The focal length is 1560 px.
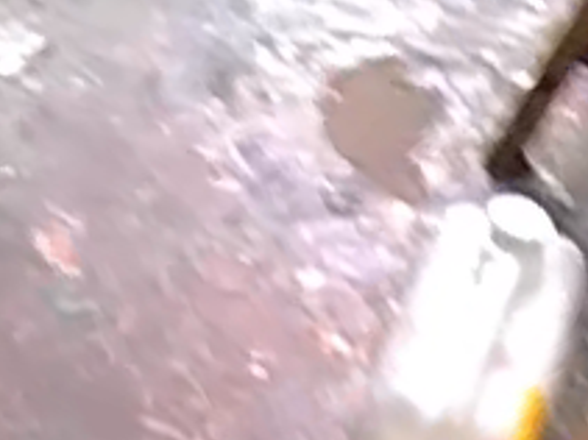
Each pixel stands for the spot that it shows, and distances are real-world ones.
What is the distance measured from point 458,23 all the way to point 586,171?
0.219 m

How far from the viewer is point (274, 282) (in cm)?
139.3

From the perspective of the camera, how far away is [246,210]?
1.408 m

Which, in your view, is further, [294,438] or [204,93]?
[204,93]

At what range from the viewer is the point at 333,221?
4.612 feet

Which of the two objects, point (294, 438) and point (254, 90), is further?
point (254, 90)

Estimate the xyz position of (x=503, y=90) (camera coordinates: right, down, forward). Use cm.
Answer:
(19.2, -12.0, 144.9)

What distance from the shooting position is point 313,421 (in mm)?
1309

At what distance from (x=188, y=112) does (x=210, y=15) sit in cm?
10.5

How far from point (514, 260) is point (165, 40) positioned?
51.1cm

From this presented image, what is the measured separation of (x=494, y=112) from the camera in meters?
1.450

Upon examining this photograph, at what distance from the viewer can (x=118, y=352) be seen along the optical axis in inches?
53.04

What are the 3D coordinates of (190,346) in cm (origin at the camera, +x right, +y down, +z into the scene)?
(-8.8, 10.8, 133.5)

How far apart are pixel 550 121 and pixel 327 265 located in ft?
0.785

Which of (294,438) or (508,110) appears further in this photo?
(508,110)

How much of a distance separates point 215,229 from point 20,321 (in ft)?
0.624

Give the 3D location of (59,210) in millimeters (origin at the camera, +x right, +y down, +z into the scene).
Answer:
(-212, -9, 1407)

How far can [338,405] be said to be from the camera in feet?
4.317

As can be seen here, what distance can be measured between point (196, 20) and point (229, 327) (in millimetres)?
322

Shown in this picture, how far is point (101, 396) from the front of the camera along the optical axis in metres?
1.324

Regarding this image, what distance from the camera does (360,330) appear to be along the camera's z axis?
4.494ft
